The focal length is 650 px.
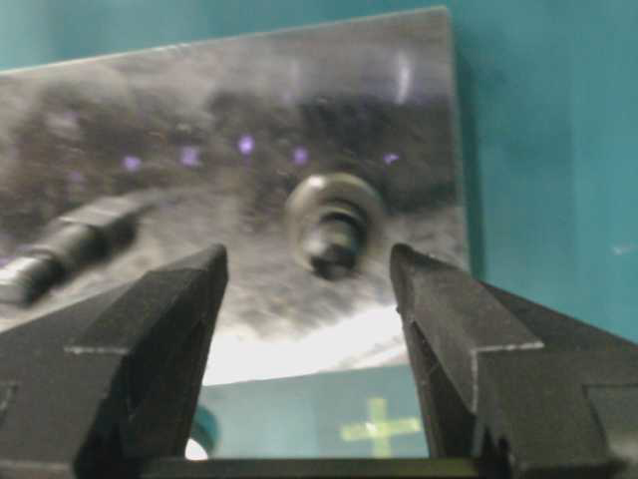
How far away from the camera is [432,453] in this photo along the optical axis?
0.395 feet

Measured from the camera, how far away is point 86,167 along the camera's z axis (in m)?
0.18

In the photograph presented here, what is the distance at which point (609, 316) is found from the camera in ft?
0.70

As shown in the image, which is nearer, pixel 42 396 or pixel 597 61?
pixel 42 396

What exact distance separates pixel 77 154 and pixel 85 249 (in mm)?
36

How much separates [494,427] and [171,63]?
133 millimetres

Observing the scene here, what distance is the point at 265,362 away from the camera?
0.644ft

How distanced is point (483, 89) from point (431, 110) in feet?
0.10

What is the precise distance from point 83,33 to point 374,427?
0.16m

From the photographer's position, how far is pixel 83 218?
0.608 ft

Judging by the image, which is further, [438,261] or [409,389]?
[409,389]

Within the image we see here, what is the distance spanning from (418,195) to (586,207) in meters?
0.06

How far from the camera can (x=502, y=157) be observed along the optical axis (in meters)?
0.20

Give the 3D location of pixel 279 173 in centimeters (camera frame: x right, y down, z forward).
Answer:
(-1.0, -2.1, 18.2)

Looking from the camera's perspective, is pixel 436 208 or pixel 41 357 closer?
pixel 41 357

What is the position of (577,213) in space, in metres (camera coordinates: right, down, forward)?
(0.084, -0.011, 0.206)

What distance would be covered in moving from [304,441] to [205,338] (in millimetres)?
110

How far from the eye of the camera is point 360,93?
17.6 centimetres

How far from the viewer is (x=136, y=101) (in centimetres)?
17.9

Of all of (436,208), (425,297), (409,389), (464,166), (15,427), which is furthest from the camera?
(409,389)

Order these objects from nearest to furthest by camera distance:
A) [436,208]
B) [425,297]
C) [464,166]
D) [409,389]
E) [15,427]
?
1. [15,427]
2. [425,297]
3. [436,208]
4. [464,166]
5. [409,389]

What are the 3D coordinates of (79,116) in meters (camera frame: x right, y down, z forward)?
(-0.066, -0.037, 0.181)

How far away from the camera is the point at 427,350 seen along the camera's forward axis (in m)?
0.13
